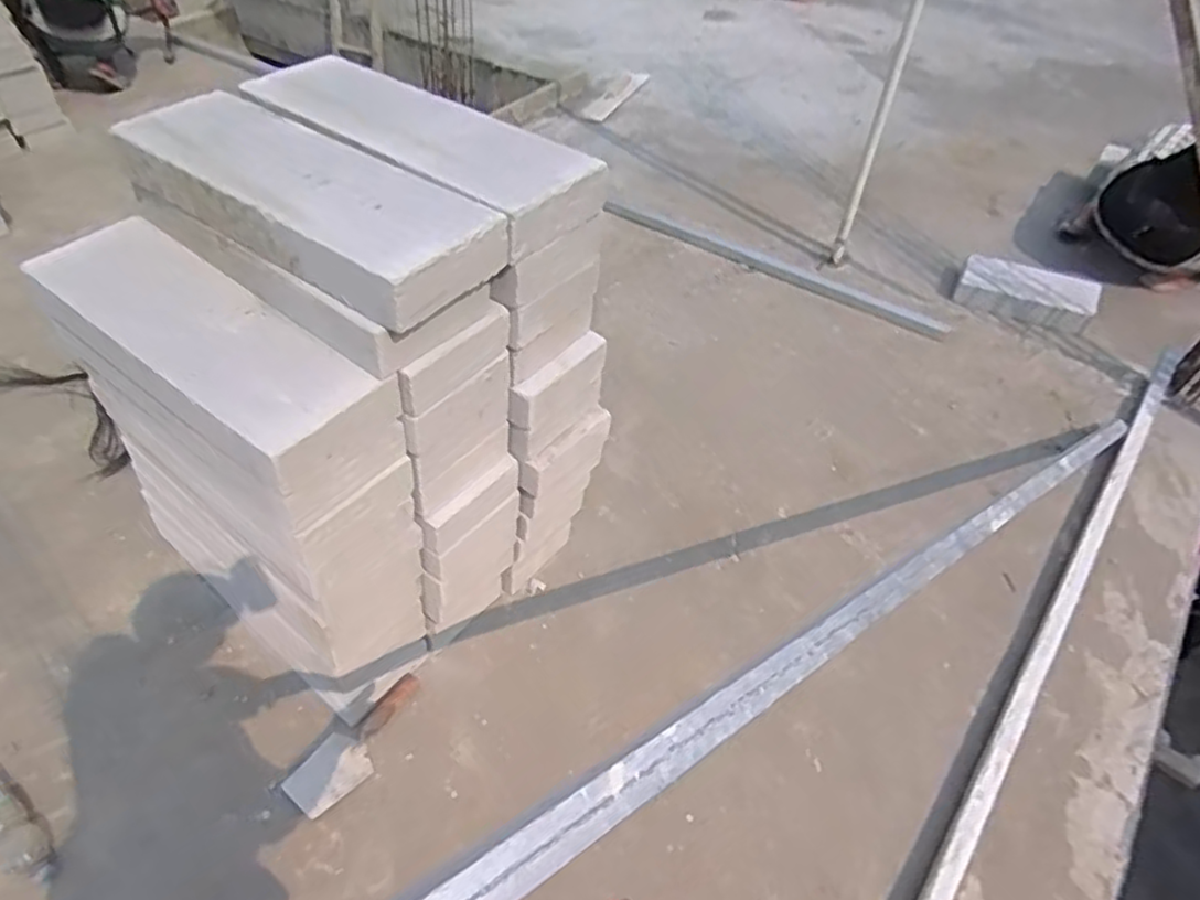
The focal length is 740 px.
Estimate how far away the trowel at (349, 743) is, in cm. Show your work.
Edge pixels: (282, 794), (419, 684)
Real size ~ 32.4 cm
Size in the image = sqrt((419 - 282)**2 + (794 - 684)**2) = 176 px
Depth = focal length * real size / size in the image = 740 * 32.4 / 176 = 136.2 cm
